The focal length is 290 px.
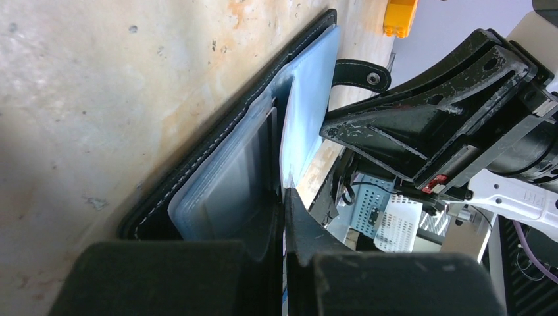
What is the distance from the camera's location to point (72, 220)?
0.201 feet

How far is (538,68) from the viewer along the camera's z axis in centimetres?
16.1

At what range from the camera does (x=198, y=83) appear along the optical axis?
0.280 feet

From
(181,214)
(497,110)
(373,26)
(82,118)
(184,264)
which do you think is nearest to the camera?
(184,264)

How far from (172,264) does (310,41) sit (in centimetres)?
14.0

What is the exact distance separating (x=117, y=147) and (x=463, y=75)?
7.54 inches

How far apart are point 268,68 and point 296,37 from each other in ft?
0.096

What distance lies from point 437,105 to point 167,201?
168 millimetres

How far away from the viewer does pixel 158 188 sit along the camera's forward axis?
0.082 metres

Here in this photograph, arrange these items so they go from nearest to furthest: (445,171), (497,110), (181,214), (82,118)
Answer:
(82,118)
(181,214)
(497,110)
(445,171)

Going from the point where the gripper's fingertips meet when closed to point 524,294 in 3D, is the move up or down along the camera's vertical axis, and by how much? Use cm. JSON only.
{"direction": "down", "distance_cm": 154.2}

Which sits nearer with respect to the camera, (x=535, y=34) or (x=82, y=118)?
(x=82, y=118)

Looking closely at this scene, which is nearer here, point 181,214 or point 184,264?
point 184,264

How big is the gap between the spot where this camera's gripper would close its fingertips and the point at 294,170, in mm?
24

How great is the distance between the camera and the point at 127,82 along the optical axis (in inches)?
2.51

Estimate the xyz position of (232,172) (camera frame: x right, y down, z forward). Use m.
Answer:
(-0.018, 0.005, 0.102)

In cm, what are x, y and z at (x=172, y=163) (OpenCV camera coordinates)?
(-3.3, 0.2, 8.6)

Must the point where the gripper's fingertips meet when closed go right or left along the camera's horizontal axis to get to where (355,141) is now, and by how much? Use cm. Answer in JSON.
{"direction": "right", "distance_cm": 5.5}

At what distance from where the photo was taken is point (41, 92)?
49 millimetres

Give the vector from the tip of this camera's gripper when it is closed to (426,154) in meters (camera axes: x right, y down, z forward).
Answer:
(0.102, -0.022, 0.053)

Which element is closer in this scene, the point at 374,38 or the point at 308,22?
the point at 308,22

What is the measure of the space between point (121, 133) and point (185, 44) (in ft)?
0.095

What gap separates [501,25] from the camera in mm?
505

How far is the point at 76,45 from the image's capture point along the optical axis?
52 mm

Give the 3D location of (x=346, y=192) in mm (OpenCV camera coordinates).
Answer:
(91, 50, 412)

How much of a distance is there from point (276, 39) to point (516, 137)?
155mm

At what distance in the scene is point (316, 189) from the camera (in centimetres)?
29.6
